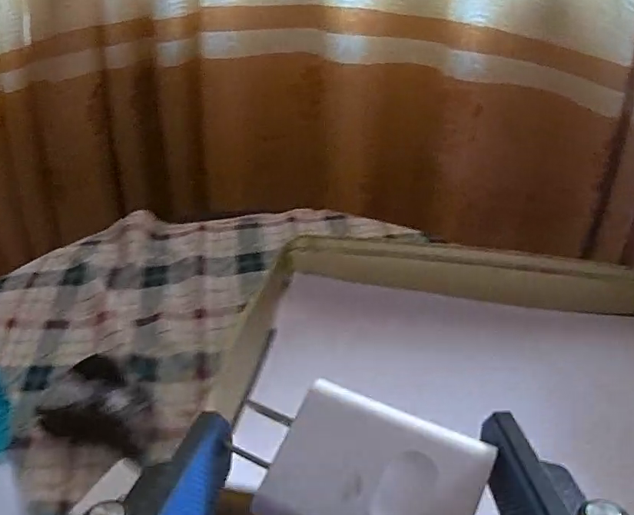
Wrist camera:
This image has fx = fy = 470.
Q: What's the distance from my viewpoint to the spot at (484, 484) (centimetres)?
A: 9.1 cm.
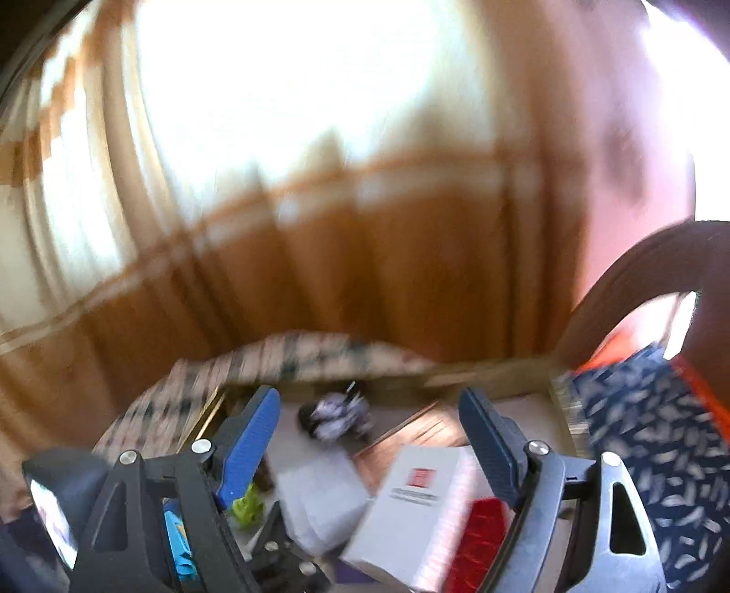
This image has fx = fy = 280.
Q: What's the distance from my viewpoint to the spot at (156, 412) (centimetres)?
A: 28.4 cm.
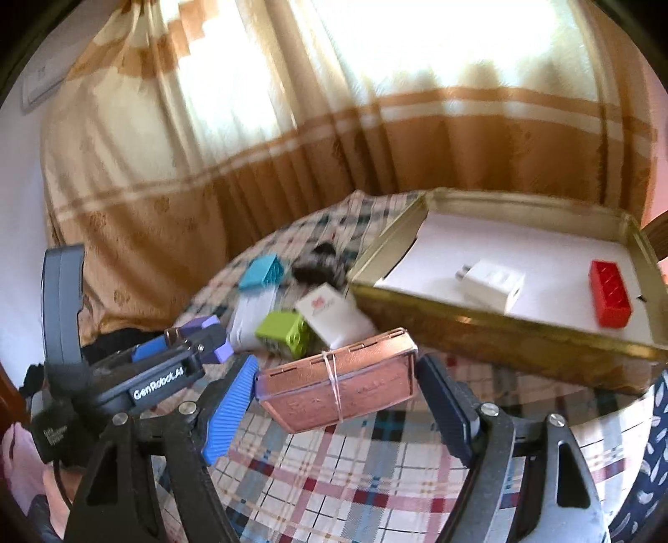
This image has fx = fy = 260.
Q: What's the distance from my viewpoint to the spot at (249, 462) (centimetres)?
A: 15.5 cm.
